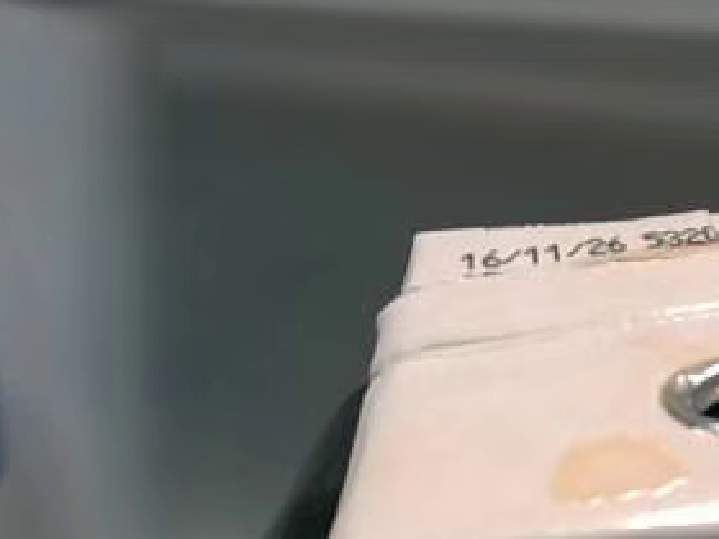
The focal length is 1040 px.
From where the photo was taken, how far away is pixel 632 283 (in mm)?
70

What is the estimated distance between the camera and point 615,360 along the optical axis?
63 millimetres

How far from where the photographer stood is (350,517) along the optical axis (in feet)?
0.193

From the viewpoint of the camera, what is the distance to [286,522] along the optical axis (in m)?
0.070

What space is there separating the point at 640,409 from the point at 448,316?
0.018m

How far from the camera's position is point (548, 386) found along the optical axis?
0.062 m

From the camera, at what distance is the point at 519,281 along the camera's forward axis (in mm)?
75

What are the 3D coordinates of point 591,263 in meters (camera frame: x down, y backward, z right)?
(0.000, -0.075, 0.017)

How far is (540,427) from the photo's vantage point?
0.194 ft

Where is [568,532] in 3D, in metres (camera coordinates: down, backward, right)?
(0.013, -0.052, 0.011)

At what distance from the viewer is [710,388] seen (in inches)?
2.31

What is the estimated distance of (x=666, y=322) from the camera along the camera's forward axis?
65 millimetres

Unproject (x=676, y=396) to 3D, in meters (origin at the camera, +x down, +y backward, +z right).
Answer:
(0.007, -0.059, 0.018)
